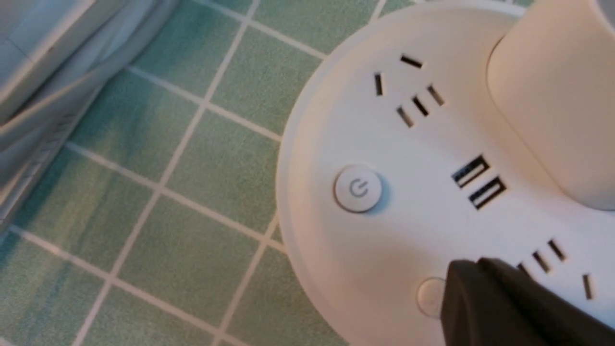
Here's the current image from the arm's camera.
Quick check: width of the power button at 358,189 (inches)?

0.6 inches

What's the spatial distance between the power button at 358,189 and the plain button at 429,295 (inches)?

1.6 inches

